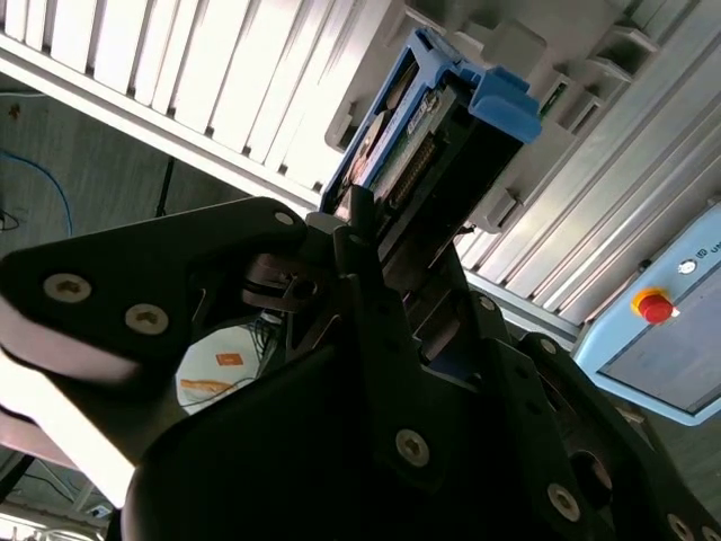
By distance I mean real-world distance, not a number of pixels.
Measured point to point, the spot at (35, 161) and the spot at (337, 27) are 1.400 meters apart.
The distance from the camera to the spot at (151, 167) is 1.349 meters.
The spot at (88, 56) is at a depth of 0.410 meters.
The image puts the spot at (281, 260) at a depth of 0.112 meters.
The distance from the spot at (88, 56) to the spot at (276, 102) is 0.178 meters.
